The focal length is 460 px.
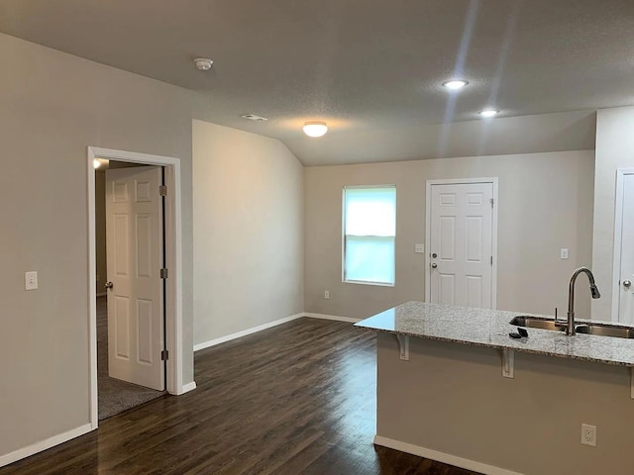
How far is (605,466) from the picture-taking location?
8.38 feet

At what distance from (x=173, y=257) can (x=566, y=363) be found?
3147 mm

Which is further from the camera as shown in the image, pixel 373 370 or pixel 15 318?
pixel 373 370

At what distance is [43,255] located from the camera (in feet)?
10.2

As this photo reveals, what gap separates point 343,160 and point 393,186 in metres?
0.88

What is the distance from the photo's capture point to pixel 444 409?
3.03m

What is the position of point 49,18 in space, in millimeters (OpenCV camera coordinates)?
(-1516, -1241, 2602)

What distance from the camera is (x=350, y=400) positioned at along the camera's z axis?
406 cm

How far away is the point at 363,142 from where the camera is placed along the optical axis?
6.46 meters

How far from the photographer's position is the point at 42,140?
10.2ft

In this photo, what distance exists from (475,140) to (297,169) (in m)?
2.81

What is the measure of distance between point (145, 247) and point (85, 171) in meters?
1.07

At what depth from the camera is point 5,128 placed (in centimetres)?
291

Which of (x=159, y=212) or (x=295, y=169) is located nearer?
(x=159, y=212)

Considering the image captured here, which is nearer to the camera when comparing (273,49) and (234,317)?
(273,49)

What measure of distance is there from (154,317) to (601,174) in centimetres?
463

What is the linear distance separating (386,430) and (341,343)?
8.68ft

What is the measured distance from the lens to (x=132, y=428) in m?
3.49

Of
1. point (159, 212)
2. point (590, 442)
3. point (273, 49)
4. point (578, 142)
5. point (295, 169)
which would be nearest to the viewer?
point (590, 442)

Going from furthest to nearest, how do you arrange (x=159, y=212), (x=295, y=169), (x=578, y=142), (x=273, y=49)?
(x=295, y=169) → (x=578, y=142) → (x=159, y=212) → (x=273, y=49)

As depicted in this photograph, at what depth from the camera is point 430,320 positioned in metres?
3.21

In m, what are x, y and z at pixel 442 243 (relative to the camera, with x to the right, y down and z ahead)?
(1.77, 0.09, 6.49)

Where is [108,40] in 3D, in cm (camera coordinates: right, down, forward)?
(-133, -126, 293)
